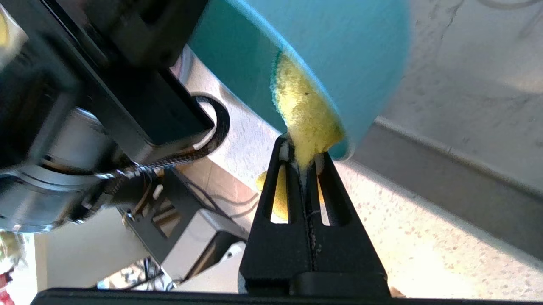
- Could you estimate how far pixel <429, 284> is from the camera in centimetres?
- 27.9 cm
- Which is nearer to us in this shot, pixel <441, 184> or the sponge at <307, 115>?
- the sponge at <307, 115>
- What's the z-distance of pixel <445, 125> from the camera in centimetres?
- 41.5 cm
- State how much farther from the camera pixel <525, 52> is than pixel <379, 171>. (Unit: centimetres)
- 4.7 cm
- Give me the depth of pixel <509, 80>. (Unit: centimetres)
- 36.4 cm
- What's the distance from my viewpoint to pixel <104, 270> in centimetres?
- 170.7 cm
- Please determine how far apart pixel <441, 184> and the sponge at <307, 115> are. (Unit: centimetres)
- 30.7 cm
